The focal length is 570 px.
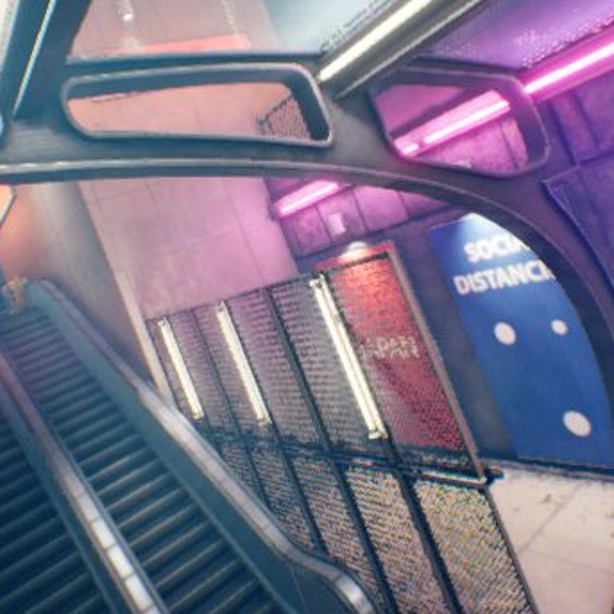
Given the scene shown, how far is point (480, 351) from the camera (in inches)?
414

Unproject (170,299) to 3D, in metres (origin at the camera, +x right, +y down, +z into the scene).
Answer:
(-2.91, -0.22, 12.09)

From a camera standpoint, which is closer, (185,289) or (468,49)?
(468,49)

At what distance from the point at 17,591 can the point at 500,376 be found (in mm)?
8470

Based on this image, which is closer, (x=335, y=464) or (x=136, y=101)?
(x=335, y=464)

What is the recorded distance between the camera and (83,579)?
942 centimetres

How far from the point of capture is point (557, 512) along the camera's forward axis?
9.38m

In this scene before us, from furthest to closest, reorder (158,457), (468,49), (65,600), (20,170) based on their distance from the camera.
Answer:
(158,457) → (65,600) → (468,49) → (20,170)

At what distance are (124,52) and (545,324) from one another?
33.1ft

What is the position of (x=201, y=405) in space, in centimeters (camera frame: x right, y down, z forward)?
(-199, 174, 1088)

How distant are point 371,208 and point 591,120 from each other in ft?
14.8

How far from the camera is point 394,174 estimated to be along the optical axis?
5500 millimetres

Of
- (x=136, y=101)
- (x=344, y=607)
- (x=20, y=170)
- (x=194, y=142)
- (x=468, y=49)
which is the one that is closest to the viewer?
(x=20, y=170)

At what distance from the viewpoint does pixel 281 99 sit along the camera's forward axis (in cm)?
1430

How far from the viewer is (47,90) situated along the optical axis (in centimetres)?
338

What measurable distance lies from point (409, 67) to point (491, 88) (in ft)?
5.12

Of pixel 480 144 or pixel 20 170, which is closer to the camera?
pixel 20 170

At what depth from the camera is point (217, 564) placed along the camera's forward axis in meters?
9.78

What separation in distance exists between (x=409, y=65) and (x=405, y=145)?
3.91 meters

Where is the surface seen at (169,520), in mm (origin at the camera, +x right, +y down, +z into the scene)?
(-2392, 3541, 10266)

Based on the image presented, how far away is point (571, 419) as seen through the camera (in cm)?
965

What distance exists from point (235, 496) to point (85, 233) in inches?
251

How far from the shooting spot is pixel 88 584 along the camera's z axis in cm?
945
